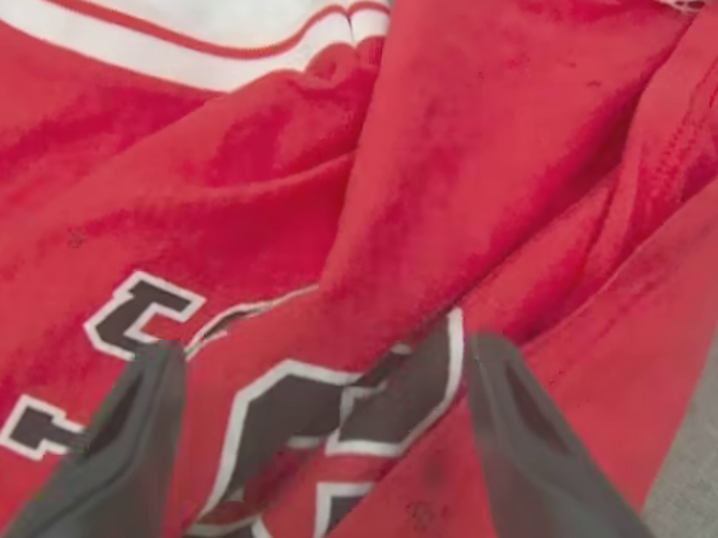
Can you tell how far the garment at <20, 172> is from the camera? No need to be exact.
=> 8 in
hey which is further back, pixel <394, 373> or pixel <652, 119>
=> pixel <652, 119>
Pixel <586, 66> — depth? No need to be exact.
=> 8 in
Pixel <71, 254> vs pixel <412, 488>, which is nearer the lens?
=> pixel <412, 488>
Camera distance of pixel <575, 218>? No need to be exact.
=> 7 in
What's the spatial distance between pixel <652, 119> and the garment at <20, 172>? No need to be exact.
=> 7 in
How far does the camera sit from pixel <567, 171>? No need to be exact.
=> 8 in
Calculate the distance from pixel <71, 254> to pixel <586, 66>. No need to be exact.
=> 6 in
